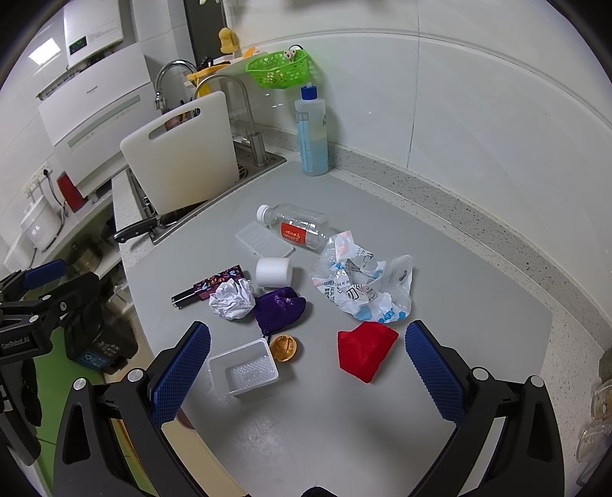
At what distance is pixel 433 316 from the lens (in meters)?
0.29

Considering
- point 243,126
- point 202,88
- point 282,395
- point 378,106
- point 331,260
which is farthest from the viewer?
point 243,126

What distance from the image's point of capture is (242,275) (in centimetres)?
35.2

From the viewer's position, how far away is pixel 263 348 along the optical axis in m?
0.27

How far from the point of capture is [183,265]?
39.5 cm

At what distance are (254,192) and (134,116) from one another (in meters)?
0.85

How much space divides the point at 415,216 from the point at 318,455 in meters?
0.42

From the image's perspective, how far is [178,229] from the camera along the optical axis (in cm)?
46.3

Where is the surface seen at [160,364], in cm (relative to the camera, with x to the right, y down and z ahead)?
(-5.5, 3.9, 6.9)

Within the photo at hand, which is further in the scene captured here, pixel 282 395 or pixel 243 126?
pixel 243 126

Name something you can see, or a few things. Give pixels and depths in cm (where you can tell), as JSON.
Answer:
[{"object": "crumpled paper ball", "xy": [231, 298], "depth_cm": 29.4}, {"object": "desk", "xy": [477, 306], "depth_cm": 28.7}, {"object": "clear tray", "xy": [245, 369]}]

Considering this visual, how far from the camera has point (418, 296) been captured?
1.033ft

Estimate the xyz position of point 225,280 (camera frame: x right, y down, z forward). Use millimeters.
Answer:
(-125, 31, 341)

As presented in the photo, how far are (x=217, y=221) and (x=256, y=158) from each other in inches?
9.25

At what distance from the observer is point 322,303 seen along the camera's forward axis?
326mm

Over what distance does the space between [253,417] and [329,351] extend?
129mm

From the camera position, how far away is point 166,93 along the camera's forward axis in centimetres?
88.2

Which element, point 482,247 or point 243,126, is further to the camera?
point 243,126
